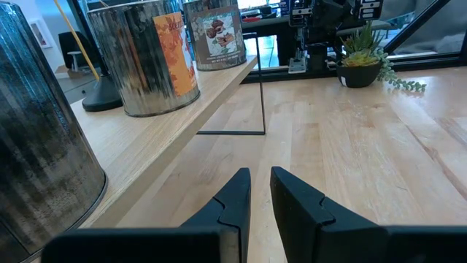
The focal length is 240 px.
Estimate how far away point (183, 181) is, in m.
0.358
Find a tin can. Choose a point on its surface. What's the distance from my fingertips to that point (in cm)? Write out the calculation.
Where the fingertips would meet: at (257, 175), depth ≈ 11.0 cm
Tin can: at (139, 28), depth ≈ 17.2 cm
Forward = object depth - fingertip depth = 17.2 - 11.0 = 6.2 cm
Right of the fingertips ≈ -8.1 cm
Down from the fingertips ≈ -9.7 cm
Total distance = √(forward² + right² + down²) = √(6.2² + (-8.1)² + (-9.7)²) = 14.1 cm
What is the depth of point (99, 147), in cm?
17.3
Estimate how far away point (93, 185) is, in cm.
11.6
